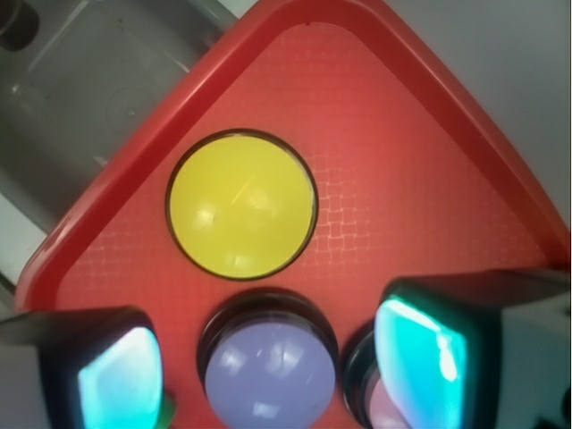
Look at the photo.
In this image, the depth of the spot at <260, 222> is roughly 147 millimeters.
The spot at <445, 50> is at a depth of 182 millimeters.
The camera is separated from the spot at <486, 189> by 189 millimeters.
The segment joining the spot at <260, 222> and the spot at <486, 189> has a length of 157 millimeters.
The z-distance from the camera to the spot at <30, 258> is 161 millimeters.
The spot at <543, 49> appears at a camera distance of 188 millimeters.
